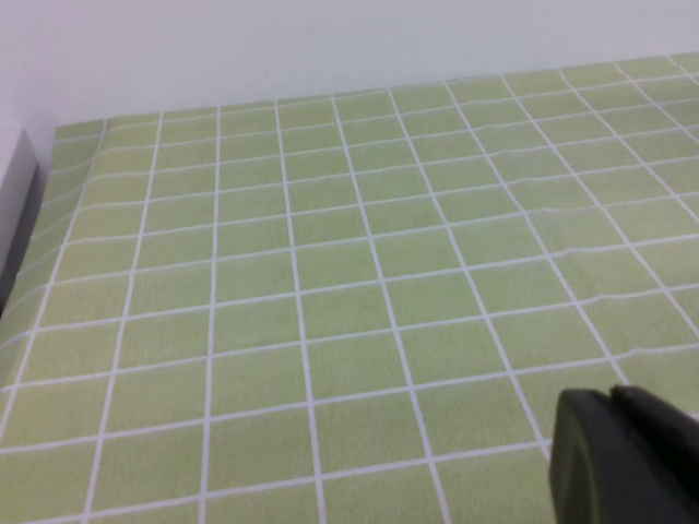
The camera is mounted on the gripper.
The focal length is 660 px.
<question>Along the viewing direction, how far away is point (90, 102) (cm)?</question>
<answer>The camera is 56.5 cm from point (90, 102).</answer>
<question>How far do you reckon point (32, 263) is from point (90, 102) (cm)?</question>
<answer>Best guess: 18.7 cm.</answer>
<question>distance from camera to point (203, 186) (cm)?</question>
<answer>It's about 48.1 cm away.</answer>
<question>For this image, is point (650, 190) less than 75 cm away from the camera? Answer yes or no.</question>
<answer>Yes.</answer>
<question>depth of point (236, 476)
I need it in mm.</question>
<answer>Around 288 mm.</answer>
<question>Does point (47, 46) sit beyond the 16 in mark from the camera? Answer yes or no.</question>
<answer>Yes.</answer>
